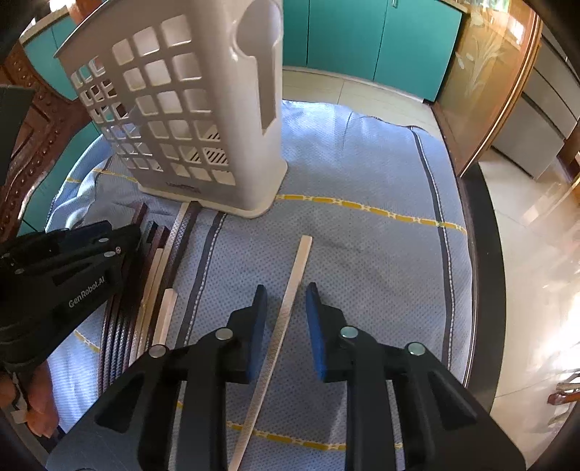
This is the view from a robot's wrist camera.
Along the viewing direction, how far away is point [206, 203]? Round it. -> 0.16 m
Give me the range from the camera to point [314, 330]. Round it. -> 0.09 m
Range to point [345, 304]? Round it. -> 0.13 m
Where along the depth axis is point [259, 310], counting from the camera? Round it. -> 0.10 m
